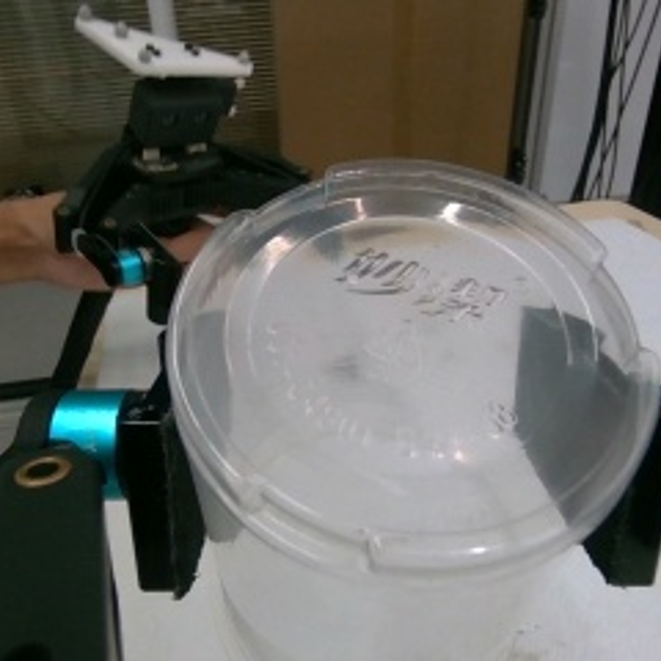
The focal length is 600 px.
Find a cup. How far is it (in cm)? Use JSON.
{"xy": [403, 400], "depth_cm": 7.7}
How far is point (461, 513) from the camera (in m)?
0.07
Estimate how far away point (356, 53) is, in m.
1.66
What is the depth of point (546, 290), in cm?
8.7
